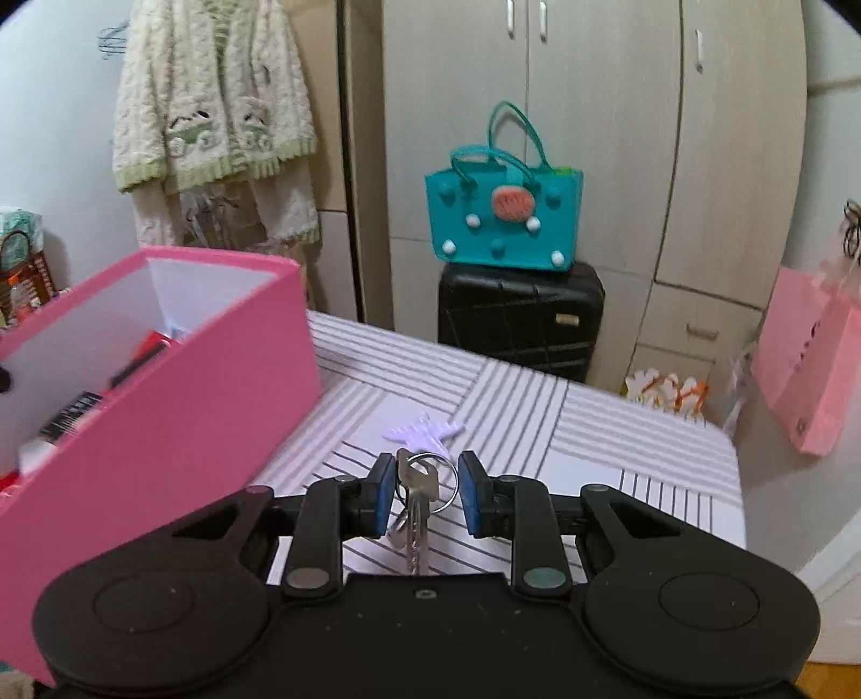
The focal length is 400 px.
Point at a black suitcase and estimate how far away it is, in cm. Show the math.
Location: (539, 321)
Edges: (439, 283), (599, 327)
Span in pixels = sqrt((599 - 439)^2 + (327 - 283)^2) = 166 px
Real span: about 35.0 cm
Distance = focal length * real span / span in pixels = 400 * 35.0 / 166 = 84.3 cm
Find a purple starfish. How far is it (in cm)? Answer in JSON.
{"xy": [425, 435], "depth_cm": 26.1}
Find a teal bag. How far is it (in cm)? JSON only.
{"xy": [500, 212], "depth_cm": 72.0}
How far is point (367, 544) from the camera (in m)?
0.204
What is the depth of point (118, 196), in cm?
106.1
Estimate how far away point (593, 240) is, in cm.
87.2
